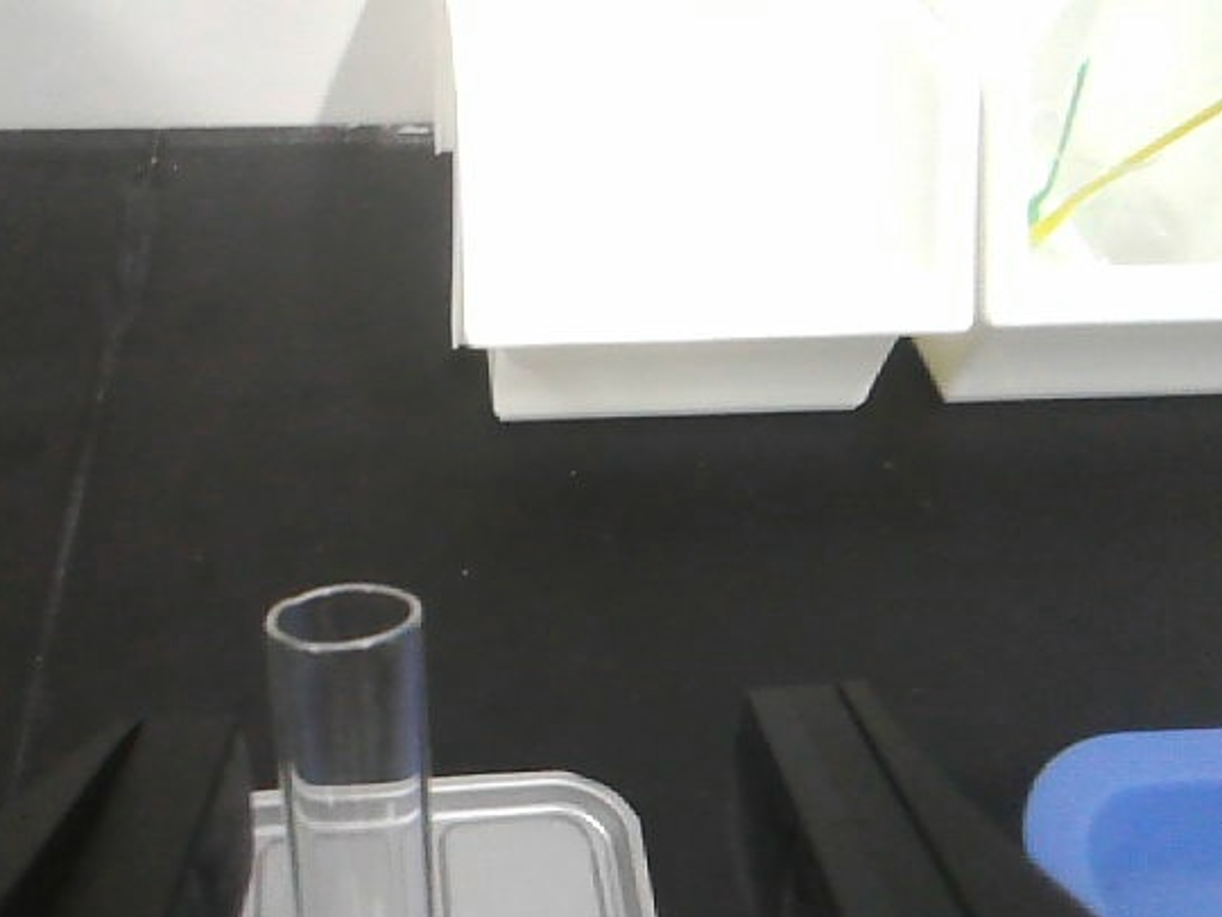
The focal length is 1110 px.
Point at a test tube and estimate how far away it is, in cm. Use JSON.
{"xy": [345, 644], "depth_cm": 13.1}
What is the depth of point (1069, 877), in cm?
25.4
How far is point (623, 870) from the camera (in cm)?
27.6
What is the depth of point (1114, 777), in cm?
26.8
